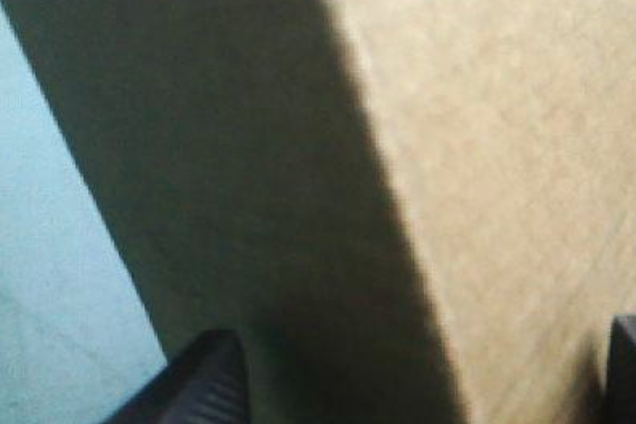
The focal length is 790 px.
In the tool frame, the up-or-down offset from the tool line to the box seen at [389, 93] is 4.9 centimetres up.
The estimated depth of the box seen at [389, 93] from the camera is 8.5 centimetres.
